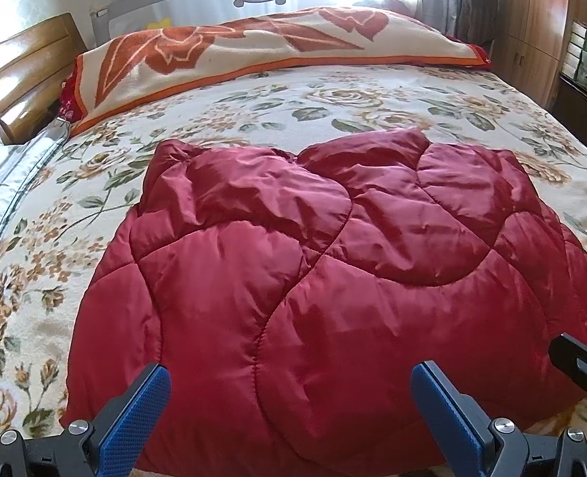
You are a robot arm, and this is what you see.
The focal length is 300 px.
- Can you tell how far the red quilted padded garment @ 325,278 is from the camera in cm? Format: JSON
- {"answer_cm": 20.3}
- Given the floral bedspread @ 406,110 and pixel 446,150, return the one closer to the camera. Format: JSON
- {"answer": "pixel 446,150"}
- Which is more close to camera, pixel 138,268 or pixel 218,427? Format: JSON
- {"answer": "pixel 218,427"}
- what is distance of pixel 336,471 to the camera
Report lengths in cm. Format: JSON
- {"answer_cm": 14.6}
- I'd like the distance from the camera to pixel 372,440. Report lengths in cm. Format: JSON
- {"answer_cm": 14.2}
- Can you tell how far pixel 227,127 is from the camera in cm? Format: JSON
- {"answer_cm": 63.4}
